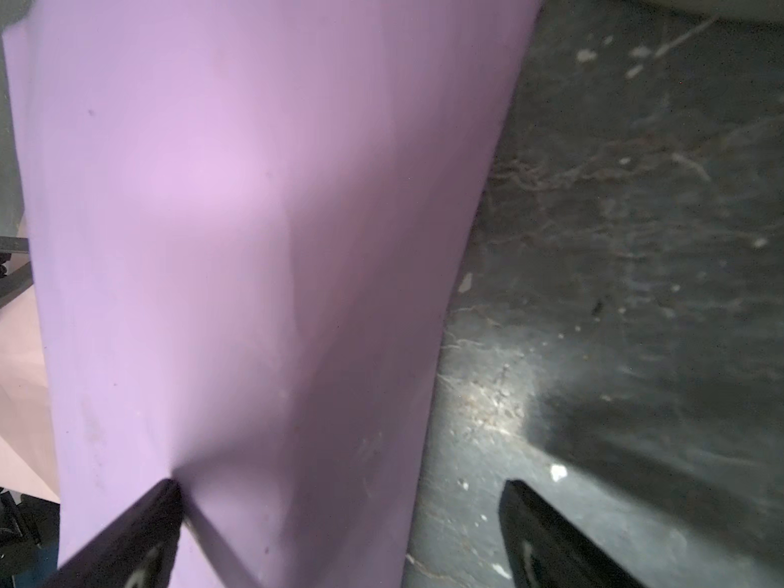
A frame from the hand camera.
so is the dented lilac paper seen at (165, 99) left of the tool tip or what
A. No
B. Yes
B
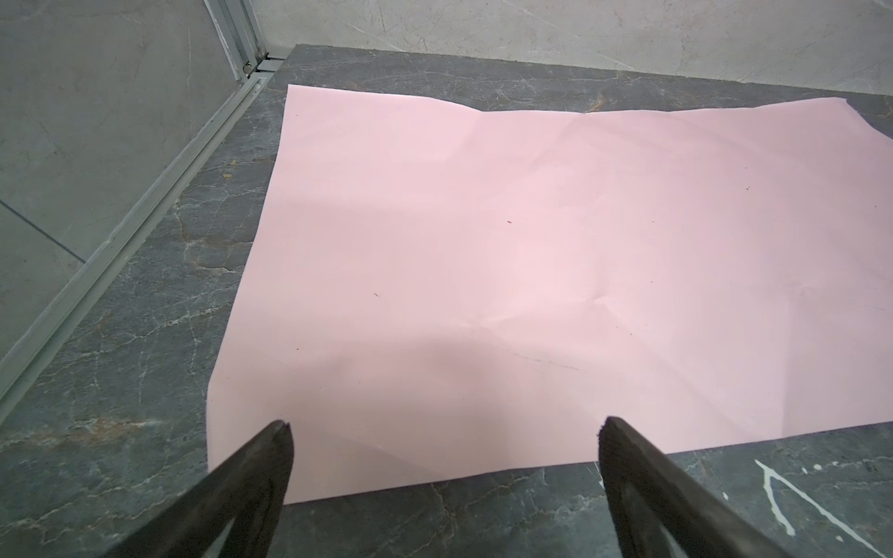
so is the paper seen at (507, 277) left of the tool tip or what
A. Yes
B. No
B
